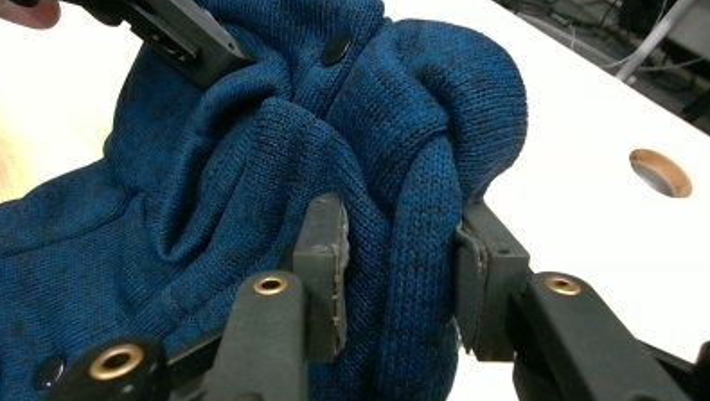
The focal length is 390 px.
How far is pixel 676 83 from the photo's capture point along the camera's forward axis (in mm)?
1659

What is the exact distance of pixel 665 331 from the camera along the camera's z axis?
22.0 centimetres

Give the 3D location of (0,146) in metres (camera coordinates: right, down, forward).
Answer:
(-0.201, -0.031, 0.223)

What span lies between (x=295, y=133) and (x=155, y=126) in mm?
101

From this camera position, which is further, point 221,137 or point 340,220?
point 221,137

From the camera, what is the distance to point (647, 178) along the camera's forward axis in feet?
0.971

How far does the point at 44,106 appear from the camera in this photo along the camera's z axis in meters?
0.243

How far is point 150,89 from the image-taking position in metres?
0.169

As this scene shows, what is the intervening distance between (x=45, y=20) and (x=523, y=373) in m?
0.168

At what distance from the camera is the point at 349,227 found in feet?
0.293

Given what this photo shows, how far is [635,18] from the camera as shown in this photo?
66.22 inches

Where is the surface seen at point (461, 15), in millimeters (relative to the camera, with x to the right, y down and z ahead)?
(105, -184, 384)

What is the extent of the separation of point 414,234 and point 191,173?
0.343 ft

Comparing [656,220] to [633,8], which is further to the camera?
[633,8]

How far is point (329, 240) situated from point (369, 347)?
1.20 inches

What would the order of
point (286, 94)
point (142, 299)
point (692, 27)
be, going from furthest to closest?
point (692, 27), point (142, 299), point (286, 94)

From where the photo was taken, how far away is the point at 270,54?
13.2 centimetres

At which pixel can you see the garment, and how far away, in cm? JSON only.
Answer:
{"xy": [252, 164], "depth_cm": 10.9}
